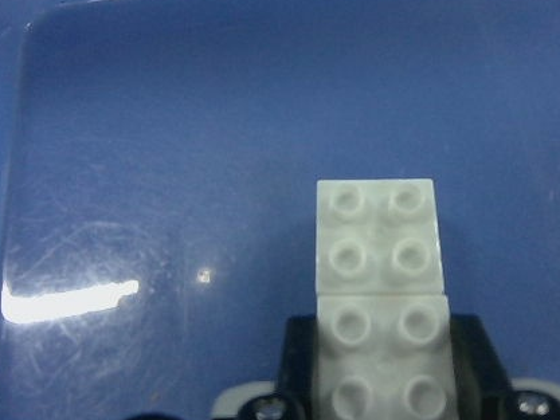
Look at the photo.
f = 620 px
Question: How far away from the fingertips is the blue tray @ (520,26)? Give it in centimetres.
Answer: The fingertips are 12.6 cm from the blue tray.

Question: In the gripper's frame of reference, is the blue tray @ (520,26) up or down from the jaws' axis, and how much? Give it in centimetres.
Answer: Move the gripper 8.9 cm up.

